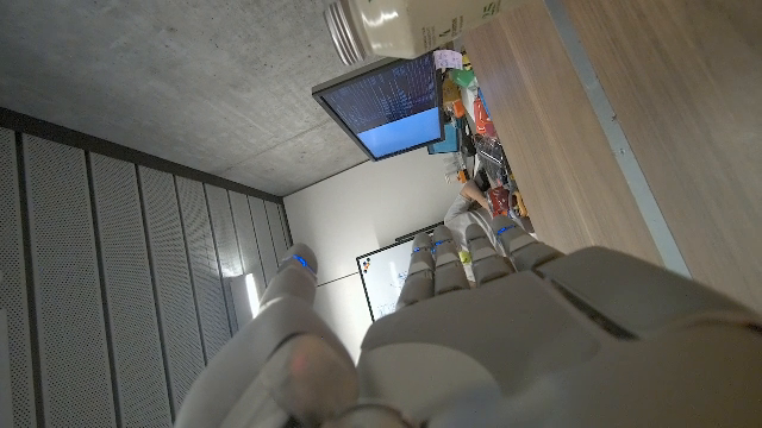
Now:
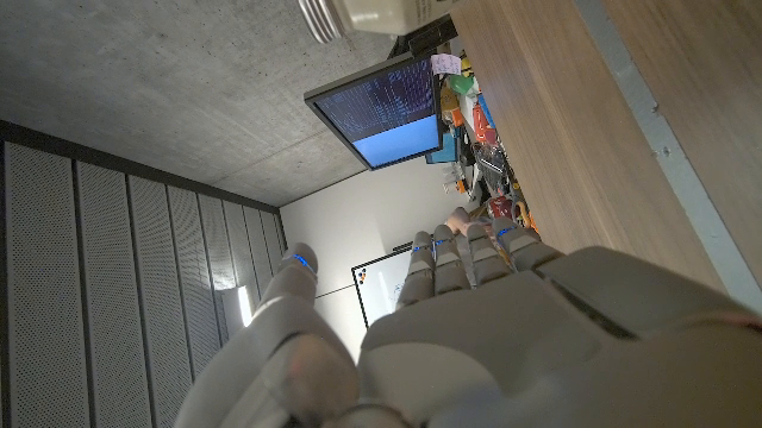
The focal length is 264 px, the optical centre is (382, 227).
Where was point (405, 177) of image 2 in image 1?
[407, 167]
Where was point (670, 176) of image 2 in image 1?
[625, 171]
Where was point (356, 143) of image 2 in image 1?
[360, 134]
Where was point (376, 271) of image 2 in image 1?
[381, 260]
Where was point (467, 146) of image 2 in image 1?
[468, 137]
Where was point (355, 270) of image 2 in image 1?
[360, 259]
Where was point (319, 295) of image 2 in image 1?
[322, 283]
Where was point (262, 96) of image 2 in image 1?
[267, 88]
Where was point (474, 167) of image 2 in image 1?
[475, 157]
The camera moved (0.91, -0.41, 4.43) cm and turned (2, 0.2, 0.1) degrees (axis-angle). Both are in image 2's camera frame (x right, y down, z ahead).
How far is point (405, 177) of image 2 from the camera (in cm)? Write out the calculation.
In image 1: (407, 167)
Lens distortion: small
Corrected for the turn = (407, 167) rotated by (-2, -0.2, -0.1) degrees = (406, 177)
Shift in x = 406 - 405 = 1 px, too small to triangulate
Depth by eye: about 229.9 cm
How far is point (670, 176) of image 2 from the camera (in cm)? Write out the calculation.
In image 1: (625, 171)
Lens distortion: small
Corrected for the turn = (625, 171) rotated by (-2, -0.2, -0.1) degrees = (622, 180)
Shift in x = 622 - 670 = -48 px
Pixels from centre = 622 - 382 = 240 px
Depth = (focal length * move right - pixels from centre * move ahead) / shift = (264 * 0.91 - 240 * 4.43) / (-48) = (240.24 - 1063.2) / (-48) = -822.96 / (-48) = 17.1 cm
